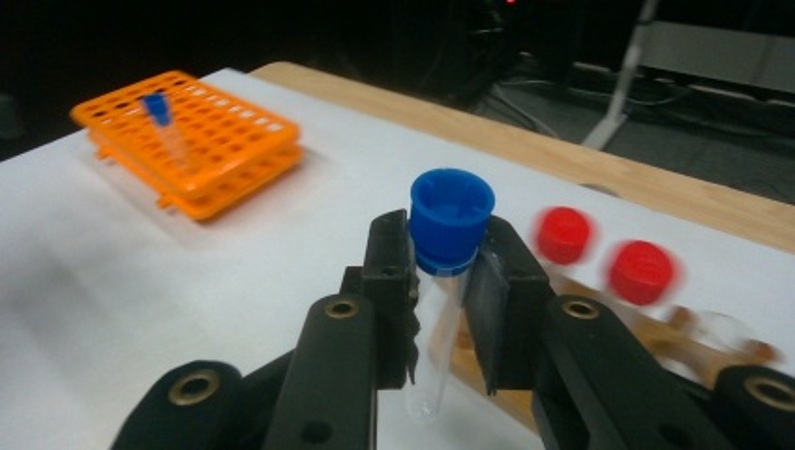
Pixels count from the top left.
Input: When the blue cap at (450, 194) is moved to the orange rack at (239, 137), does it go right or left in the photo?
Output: left
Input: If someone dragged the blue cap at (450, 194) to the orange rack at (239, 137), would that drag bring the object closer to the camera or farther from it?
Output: farther
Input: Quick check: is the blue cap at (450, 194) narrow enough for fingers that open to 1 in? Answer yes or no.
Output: yes
